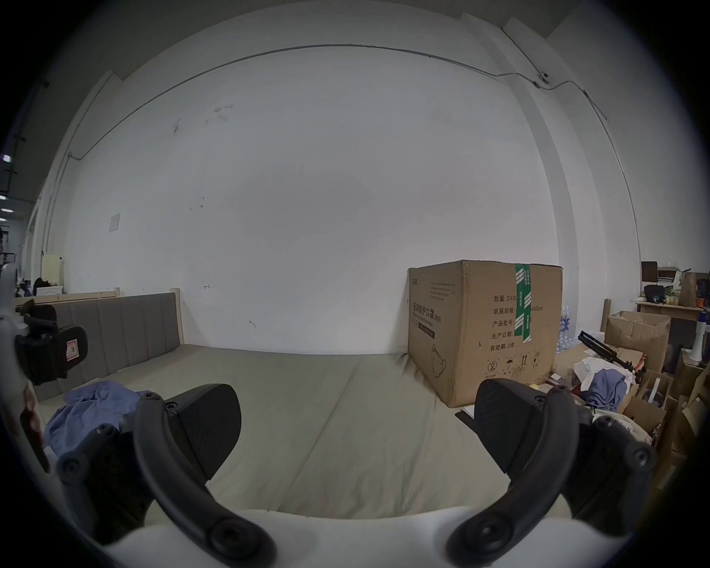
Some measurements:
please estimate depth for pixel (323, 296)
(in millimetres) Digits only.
1176

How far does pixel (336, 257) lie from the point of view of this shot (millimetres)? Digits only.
1176

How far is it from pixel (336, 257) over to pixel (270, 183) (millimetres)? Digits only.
638

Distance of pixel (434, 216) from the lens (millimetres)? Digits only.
1194

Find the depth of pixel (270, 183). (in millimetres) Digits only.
1145

